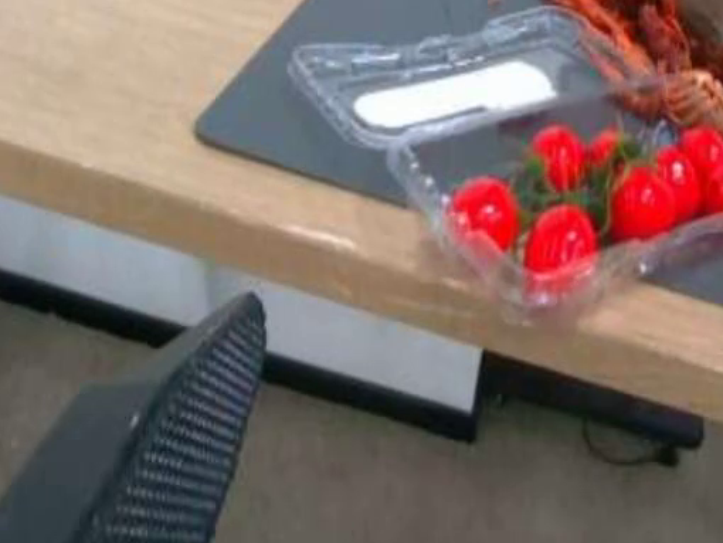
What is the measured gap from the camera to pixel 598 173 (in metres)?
0.297

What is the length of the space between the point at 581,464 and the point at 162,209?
104.6 centimetres

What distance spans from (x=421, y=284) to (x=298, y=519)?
2.840ft

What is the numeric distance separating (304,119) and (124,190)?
3.40 inches

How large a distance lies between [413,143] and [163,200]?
0.104 metres

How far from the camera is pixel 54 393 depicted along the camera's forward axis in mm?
1225

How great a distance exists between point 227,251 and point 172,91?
0.090m

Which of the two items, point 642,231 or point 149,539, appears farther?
point 642,231

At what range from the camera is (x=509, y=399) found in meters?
1.275

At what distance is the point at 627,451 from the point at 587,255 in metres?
1.072

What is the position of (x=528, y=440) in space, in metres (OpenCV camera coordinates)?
(0.304, 0.230, 1.214)

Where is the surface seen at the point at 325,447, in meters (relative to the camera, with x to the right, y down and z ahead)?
(-0.051, 0.220, 1.178)

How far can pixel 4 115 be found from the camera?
12.76 inches

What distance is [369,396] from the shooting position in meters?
1.214

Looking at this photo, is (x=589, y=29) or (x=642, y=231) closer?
(x=642, y=231)

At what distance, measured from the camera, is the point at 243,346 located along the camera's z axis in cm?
11.8

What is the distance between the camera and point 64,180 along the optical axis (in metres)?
0.310

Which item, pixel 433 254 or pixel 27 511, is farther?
pixel 433 254

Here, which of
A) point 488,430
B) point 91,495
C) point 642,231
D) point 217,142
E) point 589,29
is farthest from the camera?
point 488,430

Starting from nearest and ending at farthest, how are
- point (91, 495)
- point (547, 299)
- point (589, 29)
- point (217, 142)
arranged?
1. point (91, 495)
2. point (547, 299)
3. point (217, 142)
4. point (589, 29)

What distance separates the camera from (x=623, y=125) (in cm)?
36.2

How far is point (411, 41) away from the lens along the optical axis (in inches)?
16.71

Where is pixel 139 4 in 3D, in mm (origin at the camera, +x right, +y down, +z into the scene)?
(-125, -116, 420)
